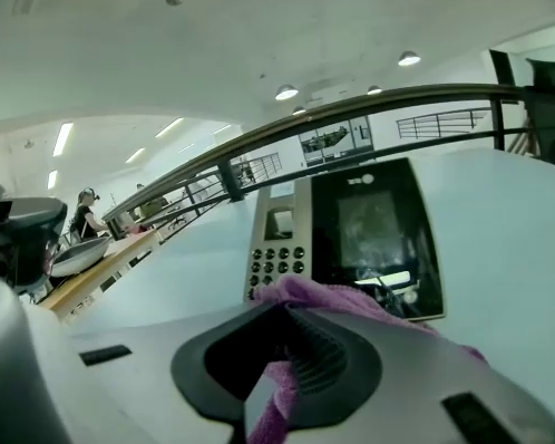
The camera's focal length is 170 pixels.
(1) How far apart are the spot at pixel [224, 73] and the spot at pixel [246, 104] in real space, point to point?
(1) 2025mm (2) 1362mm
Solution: 2
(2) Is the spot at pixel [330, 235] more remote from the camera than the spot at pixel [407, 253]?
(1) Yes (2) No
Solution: 1
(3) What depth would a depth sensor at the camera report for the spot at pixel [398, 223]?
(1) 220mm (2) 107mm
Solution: 2
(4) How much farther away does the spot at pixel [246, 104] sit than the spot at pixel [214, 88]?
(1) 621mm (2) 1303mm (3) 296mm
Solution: 2
